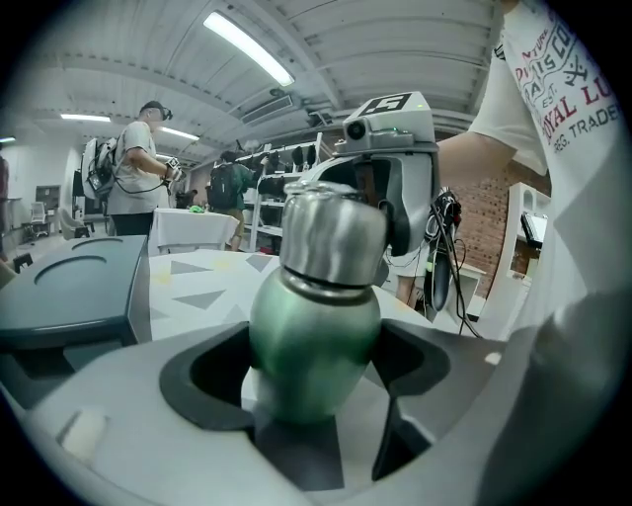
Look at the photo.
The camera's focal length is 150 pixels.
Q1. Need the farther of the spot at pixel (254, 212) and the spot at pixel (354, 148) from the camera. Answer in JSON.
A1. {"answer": "spot at pixel (254, 212)"}

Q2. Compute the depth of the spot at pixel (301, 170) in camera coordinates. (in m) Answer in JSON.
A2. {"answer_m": 1.93}

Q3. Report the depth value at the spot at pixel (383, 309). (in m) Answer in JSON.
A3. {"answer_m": 0.25}

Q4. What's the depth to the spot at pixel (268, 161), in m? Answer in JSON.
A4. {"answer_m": 2.08}

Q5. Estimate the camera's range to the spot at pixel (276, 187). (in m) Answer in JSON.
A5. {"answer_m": 2.09}

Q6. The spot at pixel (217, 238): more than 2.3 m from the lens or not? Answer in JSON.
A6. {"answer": false}

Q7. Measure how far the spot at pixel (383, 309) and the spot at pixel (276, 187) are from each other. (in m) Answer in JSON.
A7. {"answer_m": 2.23}

